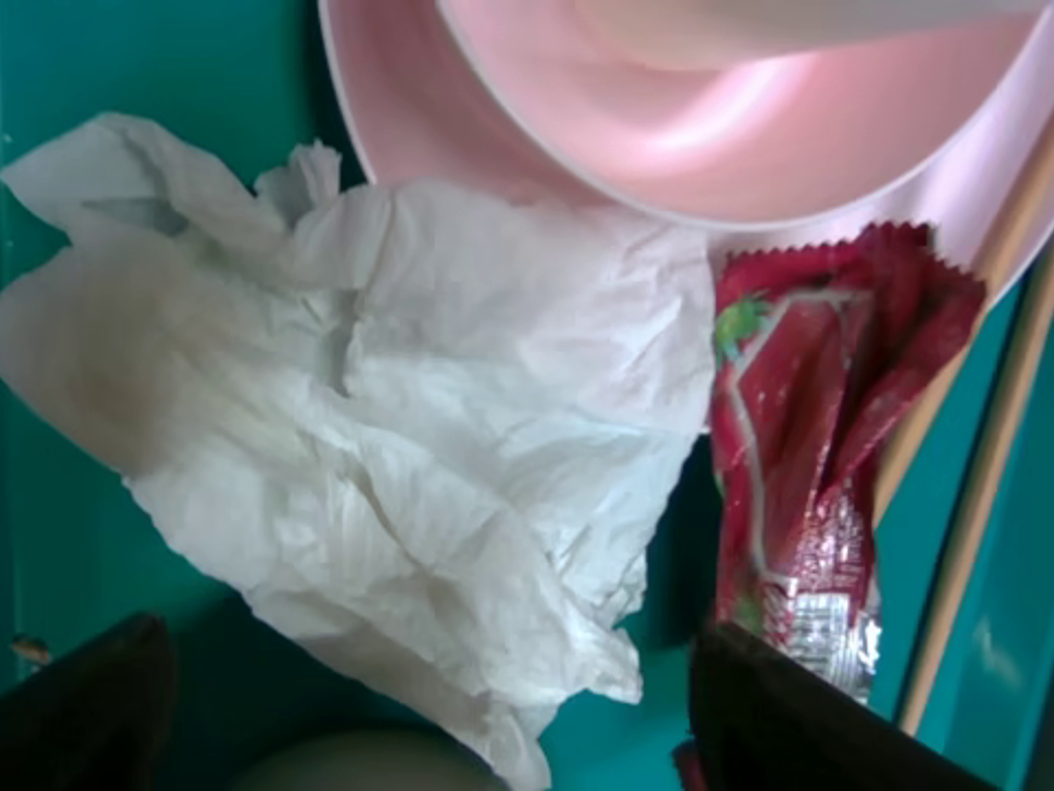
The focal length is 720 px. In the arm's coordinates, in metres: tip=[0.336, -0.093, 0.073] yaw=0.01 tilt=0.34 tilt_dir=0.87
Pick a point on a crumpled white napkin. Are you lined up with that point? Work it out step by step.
Crumpled white napkin: at (369, 418)
Where the gripper would land: (375, 513)
Gap right in the picture ≈ -0.001 m
Gap up in the picture ≈ 0.020 m
Picture right, in the arm's axes = (cos(yaw), sin(yaw)) = (cos(0.01), sin(0.01)) = (1.000, 0.010)
Picture up, in the arm's axes = (-sin(yaw), cos(yaw)) = (-0.010, 1.000)
Move = gap right × picture right + gap up × picture up = -0.001 × (1.000, 0.010) + 0.020 × (-0.010, 1.000) = (-0.001, 0.020) m
New position = tip + move = (0.336, -0.093) + (-0.001, 0.020) = (0.335, -0.073) m
Length of the move = √((-0.001)² + 0.020²) = 0.02002 m
Lined up (within 0.02 m)? 0.02002 ≥ 0.02, so no
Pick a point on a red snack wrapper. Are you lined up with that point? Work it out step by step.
Red snack wrapper: at (806, 440)
Where the gripper would land: (375, 513)
Gap right in the picture ≈ 0.086 m
Gap up in the picture ≈ 0.016 m
Picture right, in the arm's axes = (cos(yaw), sin(yaw)) = (cos(0.01), sin(0.01)) = (1.000, 0.010)
Picture up, in the arm's axes = (-sin(yaw), cos(yaw)) = (-0.010, 1.000)
Move = gap right × picture right + gap up × picture up = 0.086 × (1.000, 0.010) + 0.016 × (-0.010, 1.000) = (0.086, 0.017) m
New position = tip + move = (0.336, -0.093) + (0.086, 0.017) = (0.422, -0.076) m
Length of the move = √(0.086² + 0.017²) = 0.088 m
Lined up (within 0.02 m)? 0.088 ≥ 0.02, so no
